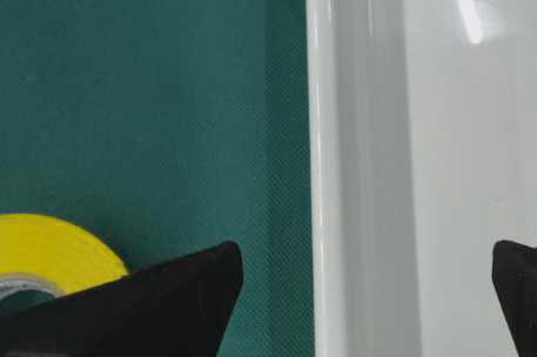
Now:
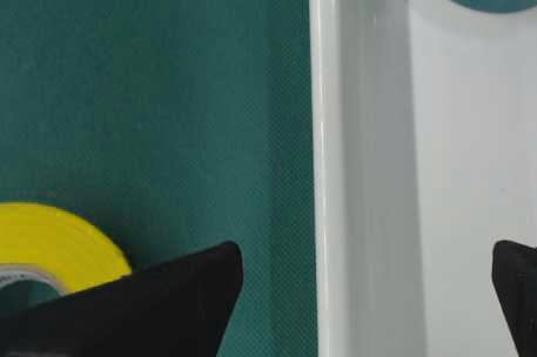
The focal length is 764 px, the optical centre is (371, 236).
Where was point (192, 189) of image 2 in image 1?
[191, 199]
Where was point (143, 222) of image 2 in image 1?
[143, 231]
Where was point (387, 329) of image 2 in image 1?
[383, 336]
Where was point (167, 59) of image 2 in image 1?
[166, 70]
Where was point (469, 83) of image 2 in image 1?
[464, 94]
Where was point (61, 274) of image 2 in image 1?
[62, 283]
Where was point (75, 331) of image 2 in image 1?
on the gripper
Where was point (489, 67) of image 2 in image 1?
[483, 78]
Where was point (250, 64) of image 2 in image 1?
[248, 75]
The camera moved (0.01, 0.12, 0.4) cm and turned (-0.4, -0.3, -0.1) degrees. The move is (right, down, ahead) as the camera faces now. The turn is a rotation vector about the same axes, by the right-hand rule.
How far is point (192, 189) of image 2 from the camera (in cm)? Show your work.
In image 1: (191, 199)
Lens distortion: small
Without the rotation = (191, 199) rotated by (0.4, 0.3, 0.1) degrees = (195, 193)
Parallax in y = 193 - 189 = 4 px, too small to triangulate
Depth: about 26.0 cm
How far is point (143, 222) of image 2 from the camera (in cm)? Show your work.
In image 1: (143, 231)
Lens distortion: small
Without the rotation = (143, 231) rotated by (0.4, 0.3, 0.1) degrees = (147, 225)
Parallax in x = 147 - 143 = 4 px, too small to triangulate
Depth: about 25.6 cm
